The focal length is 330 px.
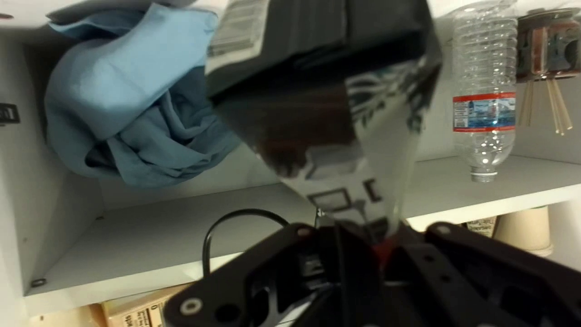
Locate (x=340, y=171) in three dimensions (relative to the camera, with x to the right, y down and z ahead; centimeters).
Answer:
(1.2, 0.1, 8.0)

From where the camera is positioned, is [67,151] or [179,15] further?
[67,151]

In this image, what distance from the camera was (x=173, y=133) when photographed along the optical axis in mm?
329

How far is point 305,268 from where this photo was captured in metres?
0.121

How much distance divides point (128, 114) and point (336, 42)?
0.287 meters

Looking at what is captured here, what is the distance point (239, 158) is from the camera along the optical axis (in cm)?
53.5

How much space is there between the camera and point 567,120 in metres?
0.480

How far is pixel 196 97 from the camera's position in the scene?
1.180 ft

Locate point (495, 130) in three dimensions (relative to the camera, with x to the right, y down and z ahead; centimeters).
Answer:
(21.8, -3.7, 35.9)

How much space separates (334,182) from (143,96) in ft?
0.851

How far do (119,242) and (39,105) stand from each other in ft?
0.544

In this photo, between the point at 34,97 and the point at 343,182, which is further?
the point at 34,97

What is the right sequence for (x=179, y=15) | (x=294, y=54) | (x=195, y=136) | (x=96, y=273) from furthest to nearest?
(x=195, y=136)
(x=96, y=273)
(x=179, y=15)
(x=294, y=54)

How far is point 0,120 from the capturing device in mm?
275

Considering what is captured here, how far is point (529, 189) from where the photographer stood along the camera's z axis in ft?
1.378

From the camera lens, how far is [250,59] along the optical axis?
2.97 inches

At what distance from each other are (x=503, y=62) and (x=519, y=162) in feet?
0.861

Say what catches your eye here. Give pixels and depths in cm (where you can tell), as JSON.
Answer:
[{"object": "patterned mug", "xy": [547, 50], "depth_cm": 40.8}, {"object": "printed carton", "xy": [136, 314]}, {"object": "blue cloth", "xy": [132, 91], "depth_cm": 28.3}, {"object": "packet", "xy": [327, 104], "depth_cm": 7.2}]
